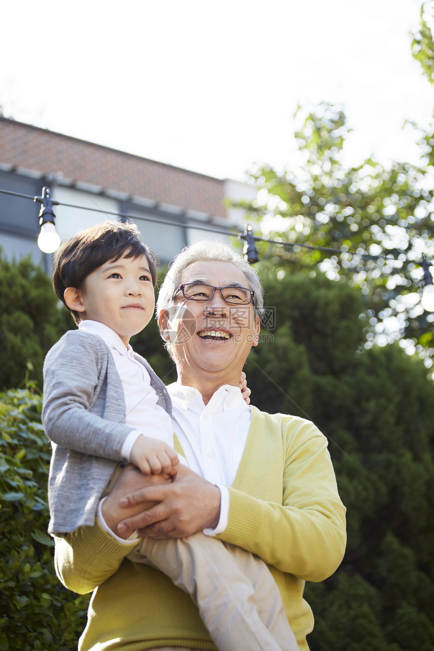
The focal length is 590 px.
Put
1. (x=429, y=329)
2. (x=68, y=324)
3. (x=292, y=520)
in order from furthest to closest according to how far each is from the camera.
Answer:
1. (x=429, y=329)
2. (x=68, y=324)
3. (x=292, y=520)

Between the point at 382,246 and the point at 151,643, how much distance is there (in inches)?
349

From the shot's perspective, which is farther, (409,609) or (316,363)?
(316,363)

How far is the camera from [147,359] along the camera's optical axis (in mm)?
5375

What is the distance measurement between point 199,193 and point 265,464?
524 inches

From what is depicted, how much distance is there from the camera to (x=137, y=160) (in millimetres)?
13844

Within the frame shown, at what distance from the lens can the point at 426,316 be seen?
8.48 m

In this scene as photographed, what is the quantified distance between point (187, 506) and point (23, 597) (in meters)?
1.47

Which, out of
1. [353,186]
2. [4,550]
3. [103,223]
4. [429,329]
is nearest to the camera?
[103,223]

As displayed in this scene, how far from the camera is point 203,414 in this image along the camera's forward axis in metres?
2.25

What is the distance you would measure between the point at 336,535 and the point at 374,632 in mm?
3057

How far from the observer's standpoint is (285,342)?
5.40m

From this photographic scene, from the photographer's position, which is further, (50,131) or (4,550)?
(50,131)

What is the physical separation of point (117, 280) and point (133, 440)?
2.07 ft

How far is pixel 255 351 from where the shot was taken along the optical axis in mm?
5641

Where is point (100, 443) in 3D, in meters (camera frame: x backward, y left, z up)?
(-1.64, 0.32, -0.32)

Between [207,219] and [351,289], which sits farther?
[207,219]

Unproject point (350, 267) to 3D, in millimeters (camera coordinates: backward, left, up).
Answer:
(-9812, -2213, 963)

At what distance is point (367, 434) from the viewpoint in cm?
552

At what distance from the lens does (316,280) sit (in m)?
6.18

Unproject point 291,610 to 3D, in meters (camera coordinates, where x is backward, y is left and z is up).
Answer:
(-1.91, -0.24, -0.92)

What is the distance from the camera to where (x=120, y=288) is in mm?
2047

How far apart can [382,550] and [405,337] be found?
4644 mm
